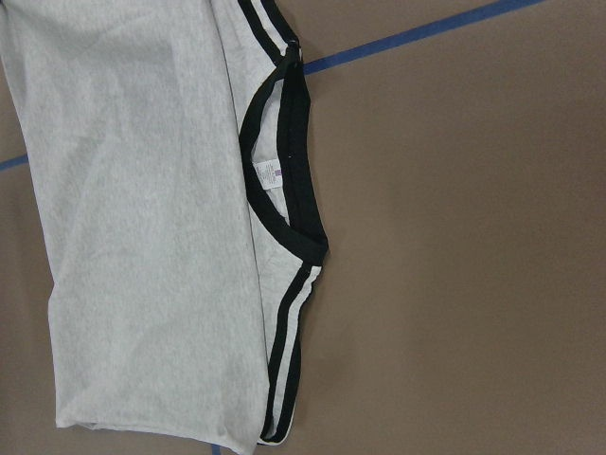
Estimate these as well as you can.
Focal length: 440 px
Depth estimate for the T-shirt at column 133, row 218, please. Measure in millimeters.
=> 469 mm.
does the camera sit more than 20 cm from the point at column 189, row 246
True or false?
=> True.
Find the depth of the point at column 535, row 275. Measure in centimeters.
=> 31.9 cm.
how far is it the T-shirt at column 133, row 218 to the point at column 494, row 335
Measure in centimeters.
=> 36.7 cm.
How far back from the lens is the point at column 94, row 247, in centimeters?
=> 49.2 cm.
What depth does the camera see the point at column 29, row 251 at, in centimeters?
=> 53.6 cm.
